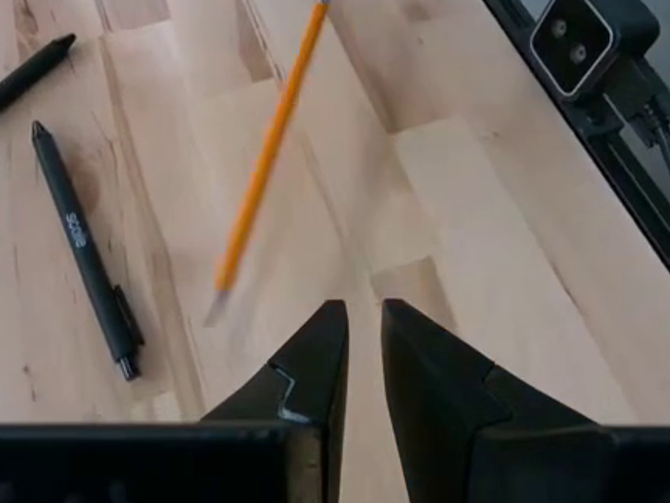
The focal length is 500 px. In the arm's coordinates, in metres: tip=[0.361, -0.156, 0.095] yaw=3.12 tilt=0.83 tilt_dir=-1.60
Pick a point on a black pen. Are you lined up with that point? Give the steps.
Black pen: pixel (123, 334)
Going straight down, the gripper lands at: (353, 407)
Error right in the picture ≈ -0.096 m
Error up in the picture ≈ 0.028 m
Picture right, in the arm's axes = (cos(yaw), sin(yaw)) = (cos(3.12), sin(3.12)) = (-1.000, 0.022)
Picture up, in the arm's axes = (-sin(yaw), cos(yaw)) = (-0.022, -1.000)
Move = error right × picture right + error up × picture up = -0.096 × (-1.000, 0.022) + 0.028 × (-0.022, -1.000) = (0.095, -0.030) m
Goal = tip + move = (0.361, -0.156) + (0.095, -0.030) = (0.456, -0.186) m
Distance to move = √(0.095² + (-0.030)²) = 0.100 m
Lined up (within 0.02 m)? 0.100 ≥ 0.02, so no
